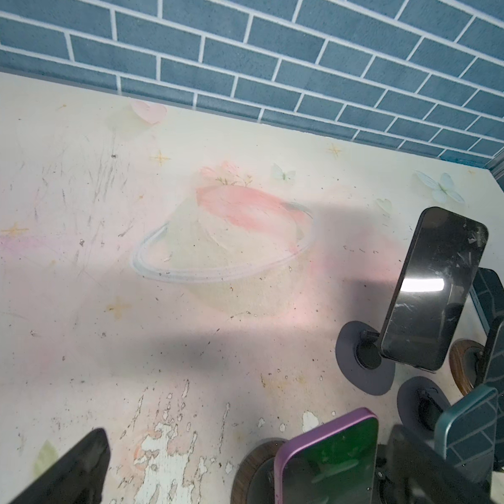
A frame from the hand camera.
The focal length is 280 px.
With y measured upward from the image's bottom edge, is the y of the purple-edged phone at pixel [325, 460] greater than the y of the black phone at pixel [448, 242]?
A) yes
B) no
B
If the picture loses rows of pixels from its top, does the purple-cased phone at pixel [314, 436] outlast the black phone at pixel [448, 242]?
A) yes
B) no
A
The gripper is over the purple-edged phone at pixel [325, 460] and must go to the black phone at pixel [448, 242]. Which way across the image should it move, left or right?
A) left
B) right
B
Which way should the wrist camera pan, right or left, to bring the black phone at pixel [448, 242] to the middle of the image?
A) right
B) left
A
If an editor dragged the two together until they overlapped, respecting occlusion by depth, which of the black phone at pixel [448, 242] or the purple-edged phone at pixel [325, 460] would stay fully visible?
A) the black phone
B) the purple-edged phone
B
